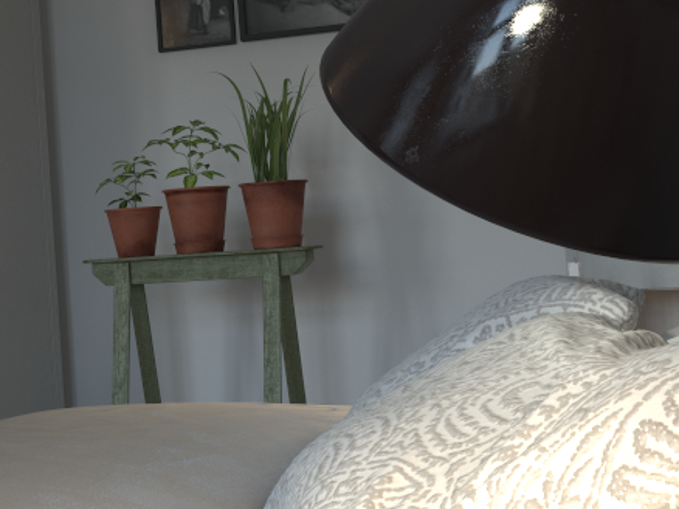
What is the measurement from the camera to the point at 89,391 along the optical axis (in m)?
4.32

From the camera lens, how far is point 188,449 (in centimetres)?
140

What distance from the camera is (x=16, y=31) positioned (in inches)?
158

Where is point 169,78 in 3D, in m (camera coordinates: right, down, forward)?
(-0.53, -0.55, 4.23)

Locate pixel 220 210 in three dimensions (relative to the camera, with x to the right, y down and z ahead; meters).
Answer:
(-0.32, -0.12, 3.71)

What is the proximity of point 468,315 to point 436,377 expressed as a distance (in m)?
0.36

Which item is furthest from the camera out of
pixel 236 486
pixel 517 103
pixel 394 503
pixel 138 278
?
pixel 138 278

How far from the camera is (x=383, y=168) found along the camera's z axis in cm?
410

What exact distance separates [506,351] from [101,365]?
334cm

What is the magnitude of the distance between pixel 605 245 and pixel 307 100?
12.4ft

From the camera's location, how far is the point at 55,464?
1.27 metres

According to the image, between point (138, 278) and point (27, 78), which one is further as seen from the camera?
point (27, 78)

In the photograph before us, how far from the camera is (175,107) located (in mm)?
4231

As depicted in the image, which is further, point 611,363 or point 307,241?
point 307,241

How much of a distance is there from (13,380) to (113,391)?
1.22ft

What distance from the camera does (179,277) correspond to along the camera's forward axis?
3.71 meters

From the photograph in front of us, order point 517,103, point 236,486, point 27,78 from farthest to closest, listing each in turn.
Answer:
point 27,78
point 236,486
point 517,103

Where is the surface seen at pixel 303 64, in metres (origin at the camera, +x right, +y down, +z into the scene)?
(-0.11, -0.57, 4.14)

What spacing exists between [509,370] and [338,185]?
3.13m

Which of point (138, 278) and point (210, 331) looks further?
point (210, 331)

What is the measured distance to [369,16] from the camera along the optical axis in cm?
43

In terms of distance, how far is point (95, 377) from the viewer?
14.1 feet

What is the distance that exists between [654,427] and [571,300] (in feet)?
1.81
